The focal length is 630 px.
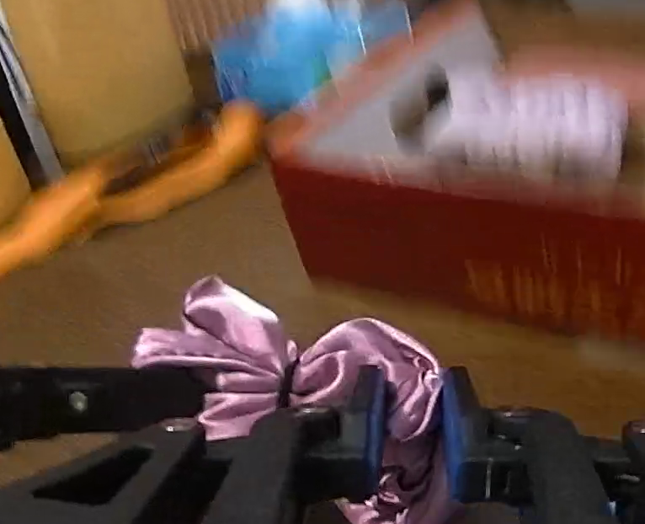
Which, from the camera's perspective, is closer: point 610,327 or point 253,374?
point 253,374

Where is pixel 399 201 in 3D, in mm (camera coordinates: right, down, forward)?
(28, -22, 229)

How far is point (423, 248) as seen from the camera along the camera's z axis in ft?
0.780

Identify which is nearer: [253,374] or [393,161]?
[253,374]

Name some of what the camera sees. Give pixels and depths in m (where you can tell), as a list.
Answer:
- scrunchie [320, 367]
- red cardboard box [620, 275]: 0.192 m
- fuzzy lilac band [527, 123]

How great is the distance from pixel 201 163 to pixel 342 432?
0.339 meters

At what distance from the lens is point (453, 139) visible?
0.308m

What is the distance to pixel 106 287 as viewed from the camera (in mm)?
334

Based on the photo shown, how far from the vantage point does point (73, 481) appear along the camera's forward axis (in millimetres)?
75

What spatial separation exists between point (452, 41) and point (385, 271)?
0.582ft

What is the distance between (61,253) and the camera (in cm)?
37.9

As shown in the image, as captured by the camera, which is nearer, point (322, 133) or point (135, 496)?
point (135, 496)

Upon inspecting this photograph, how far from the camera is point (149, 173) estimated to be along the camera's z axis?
0.424 metres

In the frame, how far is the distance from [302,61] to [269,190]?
11.6cm

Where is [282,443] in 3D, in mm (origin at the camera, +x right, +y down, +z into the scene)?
(-6, 26, 86)

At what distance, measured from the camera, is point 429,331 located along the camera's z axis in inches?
9.87

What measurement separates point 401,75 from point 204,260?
0.144 meters

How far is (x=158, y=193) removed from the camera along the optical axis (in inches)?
15.61
